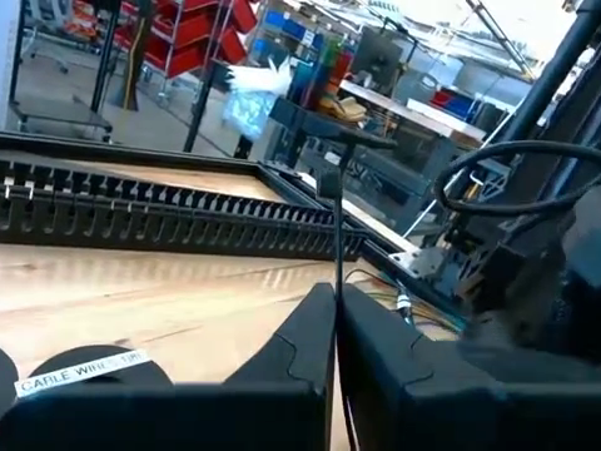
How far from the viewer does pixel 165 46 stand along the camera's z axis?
12.899 ft

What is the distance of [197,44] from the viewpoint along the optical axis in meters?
3.998

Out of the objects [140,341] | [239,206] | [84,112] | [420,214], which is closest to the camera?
[140,341]

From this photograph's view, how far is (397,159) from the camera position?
2423mm

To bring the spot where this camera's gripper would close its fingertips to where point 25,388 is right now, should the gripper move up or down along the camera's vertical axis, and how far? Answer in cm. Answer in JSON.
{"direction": "down", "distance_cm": 5.3}

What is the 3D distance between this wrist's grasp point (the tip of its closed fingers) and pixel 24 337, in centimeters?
22.6

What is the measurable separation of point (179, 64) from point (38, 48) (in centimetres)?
146.8

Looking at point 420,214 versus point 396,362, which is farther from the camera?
point 420,214

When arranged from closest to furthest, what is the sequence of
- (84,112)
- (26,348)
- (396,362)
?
1. (396,362)
2. (26,348)
3. (84,112)

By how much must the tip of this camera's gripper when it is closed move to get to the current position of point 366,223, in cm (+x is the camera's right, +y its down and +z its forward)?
(9.5, -2.3, 53.8)

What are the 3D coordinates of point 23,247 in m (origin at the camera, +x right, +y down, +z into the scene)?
(-0.215, 0.017, 0.311)

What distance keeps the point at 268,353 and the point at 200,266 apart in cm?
33.4

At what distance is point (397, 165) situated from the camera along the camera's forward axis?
7.779 ft

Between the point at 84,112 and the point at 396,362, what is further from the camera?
the point at 84,112

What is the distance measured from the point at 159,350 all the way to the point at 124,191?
6.94 inches

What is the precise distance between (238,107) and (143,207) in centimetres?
168.8

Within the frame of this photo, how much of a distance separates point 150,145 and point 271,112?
167.9 centimetres

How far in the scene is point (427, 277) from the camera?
52.4 centimetres

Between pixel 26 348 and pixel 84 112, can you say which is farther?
pixel 84 112

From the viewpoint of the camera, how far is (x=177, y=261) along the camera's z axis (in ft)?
1.241

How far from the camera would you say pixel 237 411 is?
0.034 meters

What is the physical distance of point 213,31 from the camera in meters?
3.966

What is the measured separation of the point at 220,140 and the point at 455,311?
3.308 metres

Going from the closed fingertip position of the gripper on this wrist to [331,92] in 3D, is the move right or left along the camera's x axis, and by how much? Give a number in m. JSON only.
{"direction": "right", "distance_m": 0.122}

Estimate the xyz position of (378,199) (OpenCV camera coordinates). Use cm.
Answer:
(50.3, -16.5, 261.9)

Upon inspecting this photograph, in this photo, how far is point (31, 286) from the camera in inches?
11.04

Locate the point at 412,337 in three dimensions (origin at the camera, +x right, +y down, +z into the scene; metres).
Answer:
(0.020, 0.020, 0.072)
